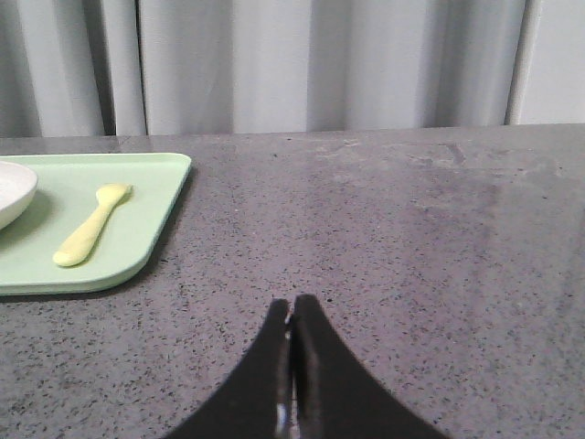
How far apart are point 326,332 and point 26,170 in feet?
1.359

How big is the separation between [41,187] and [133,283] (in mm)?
224

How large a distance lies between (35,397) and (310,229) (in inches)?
8.63

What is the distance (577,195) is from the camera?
426 millimetres

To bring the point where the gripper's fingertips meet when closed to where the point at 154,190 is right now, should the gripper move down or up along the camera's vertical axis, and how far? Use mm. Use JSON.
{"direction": "up", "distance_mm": 50}

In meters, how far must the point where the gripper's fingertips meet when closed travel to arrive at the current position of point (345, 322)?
0.149

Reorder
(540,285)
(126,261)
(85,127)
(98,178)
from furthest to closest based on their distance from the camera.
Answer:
(85,127), (98,178), (126,261), (540,285)

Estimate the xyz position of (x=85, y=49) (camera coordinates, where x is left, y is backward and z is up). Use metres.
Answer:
(0.279, -0.620, 0.217)

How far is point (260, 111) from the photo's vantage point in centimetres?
67.0

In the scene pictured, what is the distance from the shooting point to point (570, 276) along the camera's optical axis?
0.300 meters

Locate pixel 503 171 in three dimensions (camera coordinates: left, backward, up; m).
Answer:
(-0.231, -0.491, 0.041)

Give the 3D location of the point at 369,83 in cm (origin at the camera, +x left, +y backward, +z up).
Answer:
(-11.7, -66.2, 18.4)

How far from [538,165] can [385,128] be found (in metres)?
0.236

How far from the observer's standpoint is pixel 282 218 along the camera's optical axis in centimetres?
39.0

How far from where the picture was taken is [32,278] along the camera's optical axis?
30.3 cm

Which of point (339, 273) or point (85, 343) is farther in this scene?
point (339, 273)

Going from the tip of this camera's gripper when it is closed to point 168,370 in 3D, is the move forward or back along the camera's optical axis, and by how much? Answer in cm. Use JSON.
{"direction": "forward", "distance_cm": 11.1}

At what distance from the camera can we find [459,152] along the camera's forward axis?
55.6cm

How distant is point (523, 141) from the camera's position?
597 millimetres

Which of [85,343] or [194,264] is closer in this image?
[85,343]

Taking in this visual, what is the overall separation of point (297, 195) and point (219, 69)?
0.300 metres

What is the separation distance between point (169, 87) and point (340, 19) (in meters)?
0.257

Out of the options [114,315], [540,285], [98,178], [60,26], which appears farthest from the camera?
[60,26]

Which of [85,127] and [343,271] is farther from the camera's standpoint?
[85,127]

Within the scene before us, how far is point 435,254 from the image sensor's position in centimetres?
32.9

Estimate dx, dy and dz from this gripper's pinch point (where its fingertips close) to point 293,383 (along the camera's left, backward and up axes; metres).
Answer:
(0.002, 0.030, -0.002)

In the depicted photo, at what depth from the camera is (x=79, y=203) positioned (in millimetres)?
420
